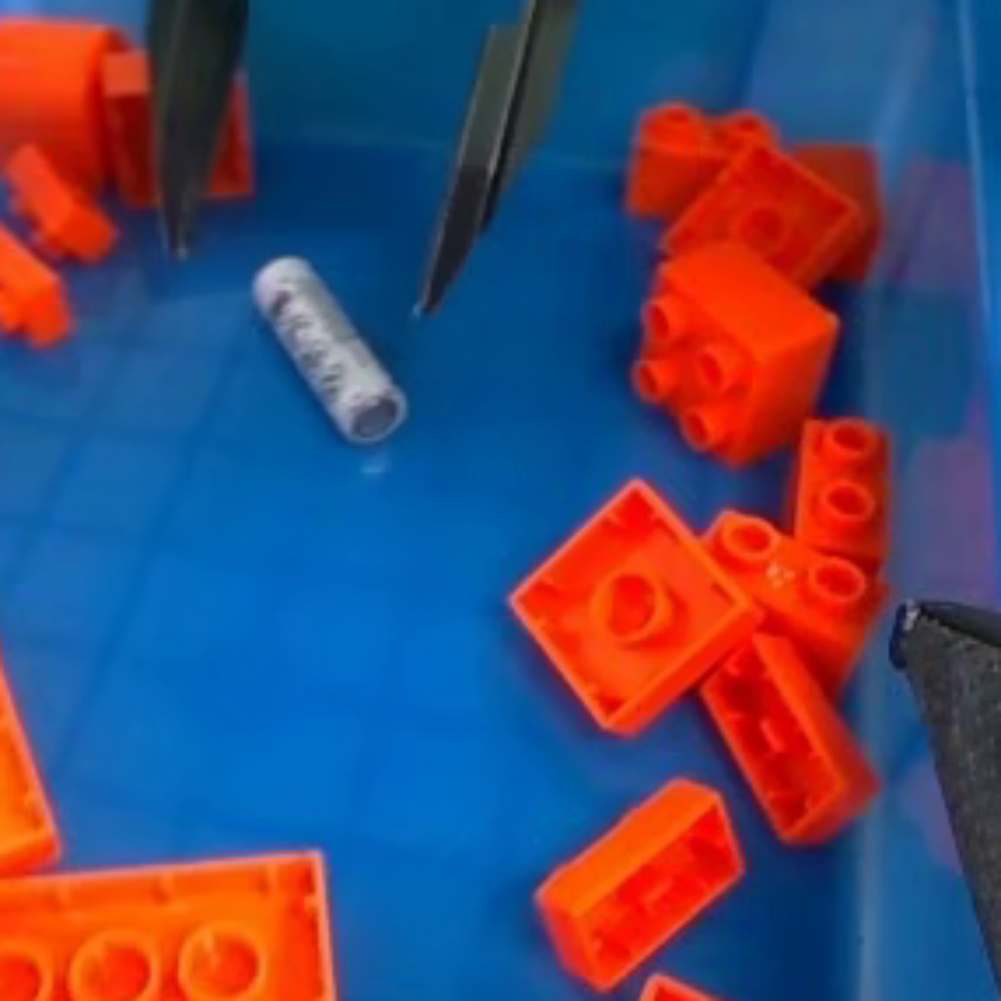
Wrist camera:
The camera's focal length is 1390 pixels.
Operator: If a sideways scanning beam hits the smaller orange brick at pixel 621,897 after the small silver-grey cylindrical battery at pixel 355,390, is it travelling toward the right or left?
Robot: right
Operator: If a sheet slid horizontally across the camera's lens and covered the small silver-grey cylindrical battery at pixel 355,390 before the smaller orange brick at pixel 621,897, which side did it come in from, left or right?
Robot: left
